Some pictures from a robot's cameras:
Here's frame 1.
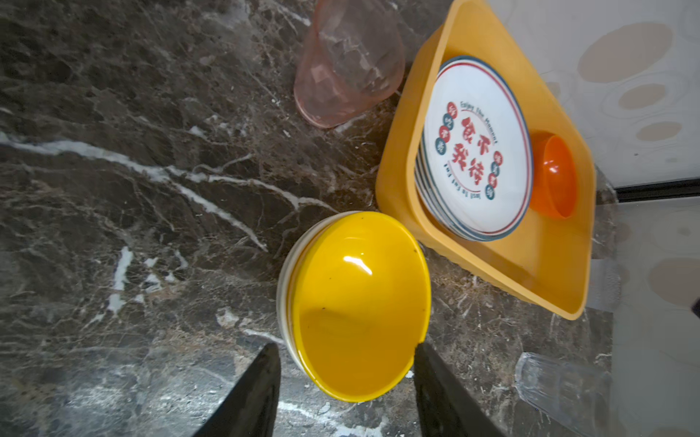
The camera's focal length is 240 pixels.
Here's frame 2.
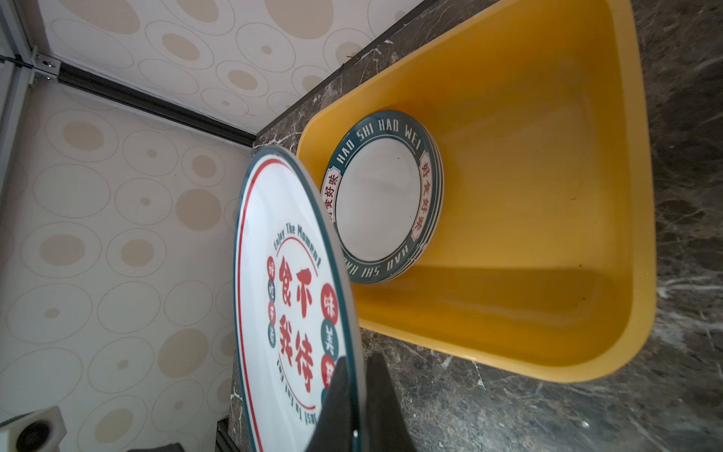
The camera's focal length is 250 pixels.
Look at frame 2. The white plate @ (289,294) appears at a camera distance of 15.4 centimeters.
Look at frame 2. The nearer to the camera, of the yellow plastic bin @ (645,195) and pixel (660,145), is the yellow plastic bin @ (645,195).
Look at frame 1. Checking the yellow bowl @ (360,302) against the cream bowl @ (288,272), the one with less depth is the cream bowl.
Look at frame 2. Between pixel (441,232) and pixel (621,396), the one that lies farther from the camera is pixel (441,232).
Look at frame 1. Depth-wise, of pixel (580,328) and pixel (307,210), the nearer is pixel (307,210).
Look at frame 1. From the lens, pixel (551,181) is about 37.5 centimeters away.
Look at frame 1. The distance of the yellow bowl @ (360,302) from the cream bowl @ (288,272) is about 7.8 centimeters.
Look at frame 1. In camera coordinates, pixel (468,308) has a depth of 32.4 centimeters.
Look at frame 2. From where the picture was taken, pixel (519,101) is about 23.7 centimeters away.
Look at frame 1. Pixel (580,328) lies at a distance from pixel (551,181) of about 31.9 centimeters.
